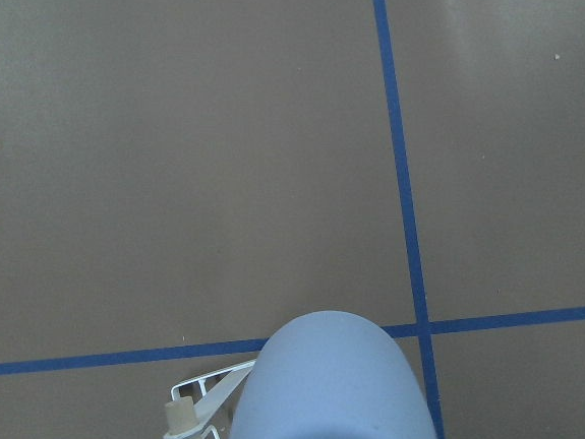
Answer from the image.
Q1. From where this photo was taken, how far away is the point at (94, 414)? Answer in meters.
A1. Close to 0.405 m.

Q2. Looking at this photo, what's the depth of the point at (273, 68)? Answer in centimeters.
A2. It's 42.3 cm away.

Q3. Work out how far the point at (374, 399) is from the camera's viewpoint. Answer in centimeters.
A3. The depth is 13.3 cm.

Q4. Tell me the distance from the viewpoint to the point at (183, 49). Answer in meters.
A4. About 0.434 m.

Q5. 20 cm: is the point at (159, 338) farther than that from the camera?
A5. Yes

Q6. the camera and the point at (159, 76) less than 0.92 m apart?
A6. Yes

